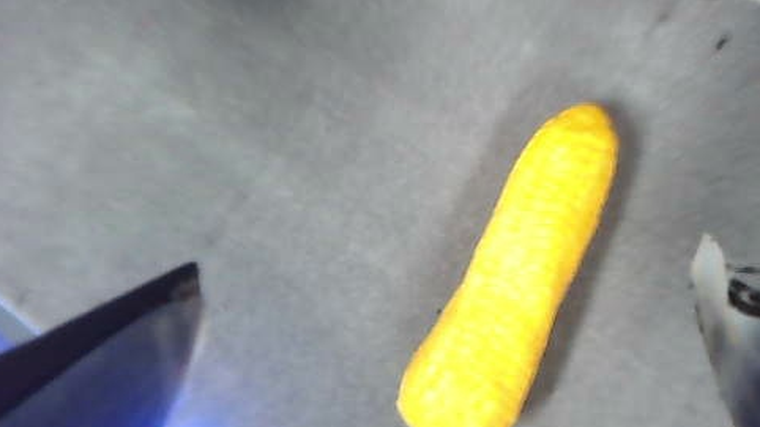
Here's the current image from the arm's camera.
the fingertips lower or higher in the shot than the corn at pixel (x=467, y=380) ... Higher.
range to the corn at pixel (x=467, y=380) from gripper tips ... 11.8cm.
